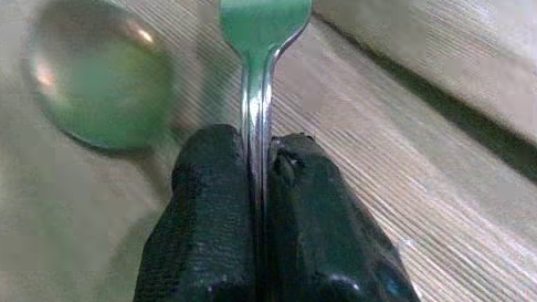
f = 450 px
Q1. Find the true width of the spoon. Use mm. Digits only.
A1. 48

